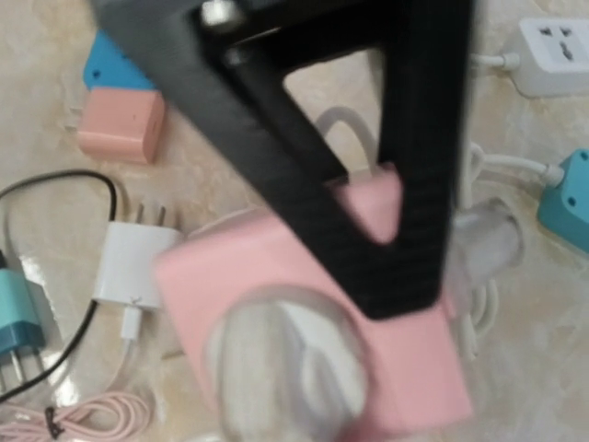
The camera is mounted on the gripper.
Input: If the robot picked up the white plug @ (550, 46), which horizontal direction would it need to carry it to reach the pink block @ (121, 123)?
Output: left
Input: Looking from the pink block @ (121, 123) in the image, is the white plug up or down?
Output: up
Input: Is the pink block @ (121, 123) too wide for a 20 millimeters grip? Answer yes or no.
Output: yes
